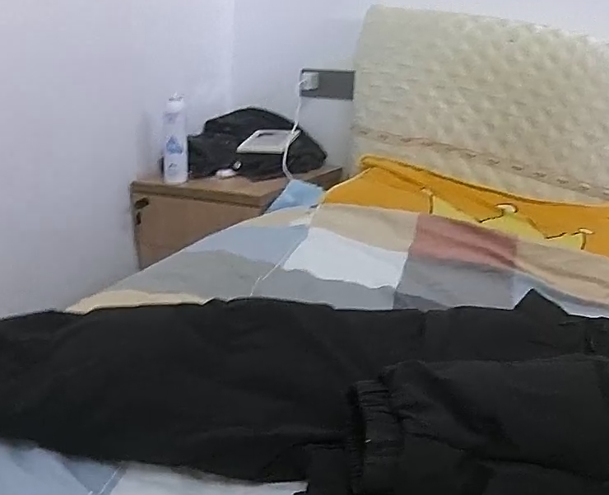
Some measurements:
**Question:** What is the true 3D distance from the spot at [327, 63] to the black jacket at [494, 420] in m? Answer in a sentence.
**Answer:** The vector from the spot at [327, 63] to the black jacket at [494, 420] has a length of 1.31 m.

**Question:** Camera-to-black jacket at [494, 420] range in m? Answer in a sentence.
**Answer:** From the lens, the black jacket at [494, 420] is about 0.31 m away.

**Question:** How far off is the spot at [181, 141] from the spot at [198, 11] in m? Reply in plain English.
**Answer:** Straight-line distance, the spot at [198, 11] to the spot at [181, 141]: 0.47 m.

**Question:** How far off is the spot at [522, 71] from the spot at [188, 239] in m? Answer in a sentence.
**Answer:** The distance separating the spot at [188, 239] and the spot at [522, 71] is roughly 0.92 m.

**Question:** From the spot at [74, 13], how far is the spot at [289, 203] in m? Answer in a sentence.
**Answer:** The straight-line distance between the spot at [74, 13] and the spot at [289, 203] is 0.71 m.

